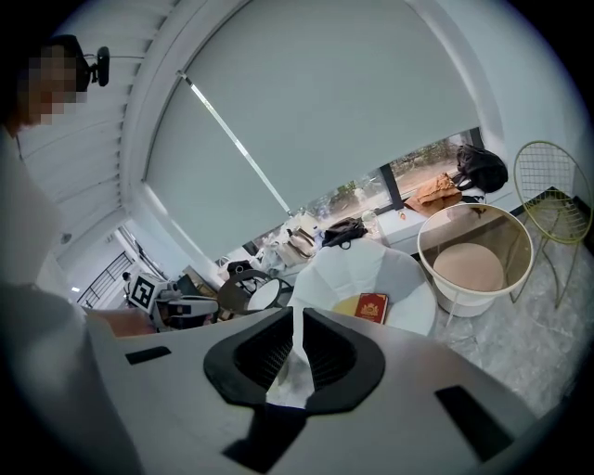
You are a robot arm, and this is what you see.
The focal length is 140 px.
- Could you check if pixel (274,160) is closer to the camera than 8 ft? (yes/no)
= yes
- How far from the camera would you say pixel (361,209) is in feet? Leave out the unit.
= 4.4
- How far is pixel (411,207) away from pixel (260,289) in feet? Leave out the unit.
= 4.9
- Does pixel (221,191) appear closer to the camera than pixel (411,207) in this picture? (yes/no)
= no
- From this vantage point, how far off is pixel (260,289) in feet? Leave out the unit.
= 4.3
